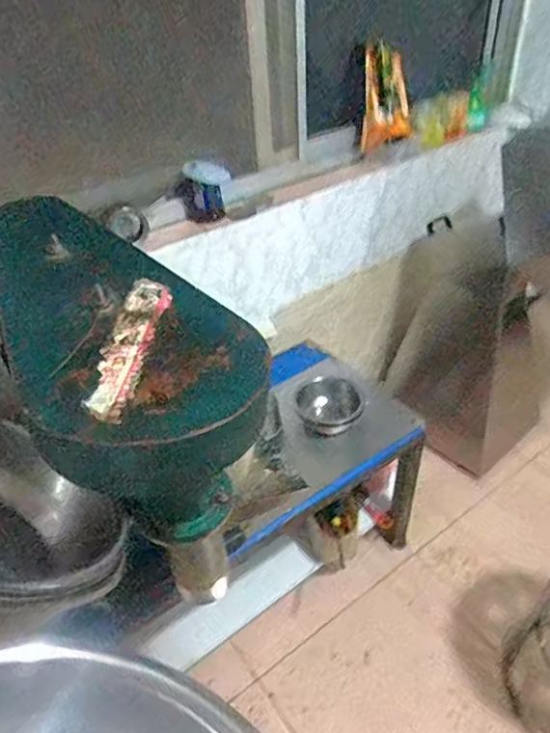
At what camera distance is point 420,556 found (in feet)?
5.330

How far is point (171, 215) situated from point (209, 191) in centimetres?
11.8

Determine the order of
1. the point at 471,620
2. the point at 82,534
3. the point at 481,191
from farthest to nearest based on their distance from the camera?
the point at 481,191 > the point at 471,620 > the point at 82,534

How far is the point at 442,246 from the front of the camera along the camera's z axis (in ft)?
5.860

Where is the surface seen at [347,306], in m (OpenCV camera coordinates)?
(0.233, -0.193, 1.772)

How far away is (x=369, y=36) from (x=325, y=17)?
14.0cm

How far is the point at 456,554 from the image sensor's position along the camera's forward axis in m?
1.678

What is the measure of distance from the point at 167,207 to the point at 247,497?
2.721 ft

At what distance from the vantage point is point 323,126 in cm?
157.1

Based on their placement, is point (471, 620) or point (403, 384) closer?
point (471, 620)

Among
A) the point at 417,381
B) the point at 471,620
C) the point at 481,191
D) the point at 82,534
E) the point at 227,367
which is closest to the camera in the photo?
the point at 227,367

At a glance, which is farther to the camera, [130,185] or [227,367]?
[130,185]

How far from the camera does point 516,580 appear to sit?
4.988 ft

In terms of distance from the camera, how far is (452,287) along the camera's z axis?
168.9 centimetres

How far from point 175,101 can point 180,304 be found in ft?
2.554

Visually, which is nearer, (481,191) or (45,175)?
(45,175)

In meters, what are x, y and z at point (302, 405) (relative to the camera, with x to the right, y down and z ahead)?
(0.071, 0.101, 1.432)

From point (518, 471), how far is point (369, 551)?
0.618 metres

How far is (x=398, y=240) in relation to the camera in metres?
1.807

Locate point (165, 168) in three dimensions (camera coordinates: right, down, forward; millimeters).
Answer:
(-268, -485, 1357)

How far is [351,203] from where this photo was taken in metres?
1.644

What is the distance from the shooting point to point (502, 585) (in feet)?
4.963

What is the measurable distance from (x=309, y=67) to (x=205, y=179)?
44.3 centimetres
